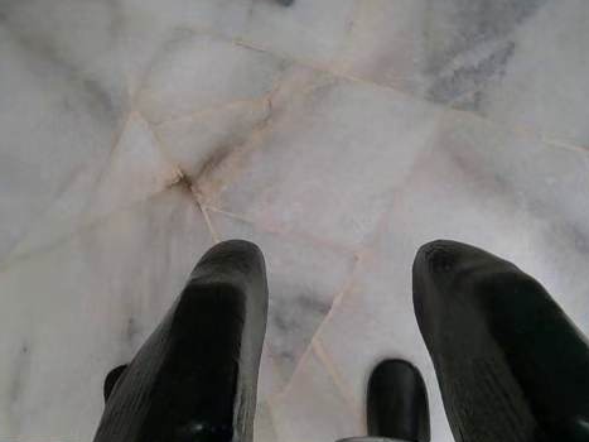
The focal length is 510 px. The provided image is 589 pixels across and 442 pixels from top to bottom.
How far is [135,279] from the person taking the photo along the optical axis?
68.9cm

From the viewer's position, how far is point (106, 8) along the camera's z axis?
2.693 feet

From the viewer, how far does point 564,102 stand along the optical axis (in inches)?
26.57

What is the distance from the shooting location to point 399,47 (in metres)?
0.718

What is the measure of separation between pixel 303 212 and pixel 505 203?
259mm

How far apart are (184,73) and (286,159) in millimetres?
212

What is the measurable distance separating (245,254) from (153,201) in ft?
2.142

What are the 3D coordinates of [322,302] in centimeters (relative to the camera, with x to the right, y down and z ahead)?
(3.5, 10.6, 65.1)

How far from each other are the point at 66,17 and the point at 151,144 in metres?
0.302

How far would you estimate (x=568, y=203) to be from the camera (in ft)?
2.117

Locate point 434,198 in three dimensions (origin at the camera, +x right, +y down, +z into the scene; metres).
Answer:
(0.181, -0.029, 0.665)

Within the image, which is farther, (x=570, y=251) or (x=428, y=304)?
(x=570, y=251)

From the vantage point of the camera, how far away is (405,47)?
71.7 centimetres

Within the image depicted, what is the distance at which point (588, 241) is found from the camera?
0.633 meters

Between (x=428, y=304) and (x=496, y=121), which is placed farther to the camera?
(x=496, y=121)

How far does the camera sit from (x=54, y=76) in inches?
31.71

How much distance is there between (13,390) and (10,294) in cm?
13.7

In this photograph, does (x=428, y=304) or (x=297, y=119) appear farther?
(x=297, y=119)

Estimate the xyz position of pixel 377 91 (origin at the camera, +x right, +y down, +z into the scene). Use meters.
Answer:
(0.114, -0.179, 0.708)

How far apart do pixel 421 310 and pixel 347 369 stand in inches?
22.00

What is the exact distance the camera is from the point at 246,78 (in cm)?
73.7
